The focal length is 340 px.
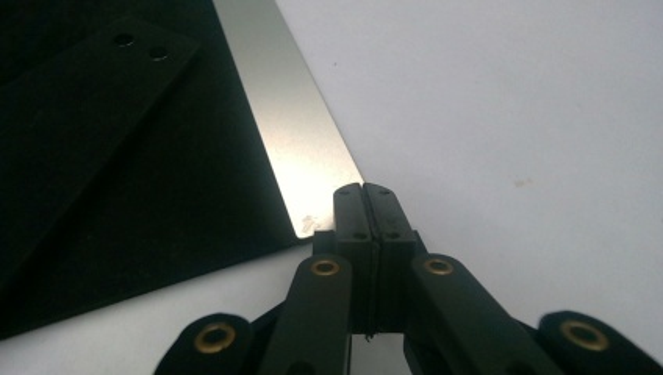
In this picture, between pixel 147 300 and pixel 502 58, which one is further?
pixel 502 58

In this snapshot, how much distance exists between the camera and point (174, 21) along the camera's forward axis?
148mm

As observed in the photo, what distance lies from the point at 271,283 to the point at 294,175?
3.2 cm

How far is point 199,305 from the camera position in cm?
8.7

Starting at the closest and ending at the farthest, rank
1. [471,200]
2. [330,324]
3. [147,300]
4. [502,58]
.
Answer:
[330,324]
[147,300]
[471,200]
[502,58]

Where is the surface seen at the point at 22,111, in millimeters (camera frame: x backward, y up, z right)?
(-103, 24, -94)

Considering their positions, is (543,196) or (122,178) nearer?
(122,178)

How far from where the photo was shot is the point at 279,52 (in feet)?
0.467

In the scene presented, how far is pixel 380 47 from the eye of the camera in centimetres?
16.1

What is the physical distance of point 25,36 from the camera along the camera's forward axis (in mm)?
129

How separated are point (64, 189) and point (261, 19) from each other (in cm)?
11.0

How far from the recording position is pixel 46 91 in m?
0.111

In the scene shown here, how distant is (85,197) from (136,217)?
16 mm

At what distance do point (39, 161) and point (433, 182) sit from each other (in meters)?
0.124

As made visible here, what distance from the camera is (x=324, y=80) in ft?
0.479

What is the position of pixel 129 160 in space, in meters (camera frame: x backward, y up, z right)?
(-0.099, 0.008, -0.059)

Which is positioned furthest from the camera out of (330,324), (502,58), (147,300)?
(502,58)

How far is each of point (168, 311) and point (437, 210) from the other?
0.091 m

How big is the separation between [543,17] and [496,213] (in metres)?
0.137

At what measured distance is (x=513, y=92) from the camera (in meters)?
0.154

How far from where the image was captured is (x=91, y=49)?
0.420 feet

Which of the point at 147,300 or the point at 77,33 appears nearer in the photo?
the point at 147,300

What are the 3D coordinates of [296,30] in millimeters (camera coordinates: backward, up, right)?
(-161, 75, -16)
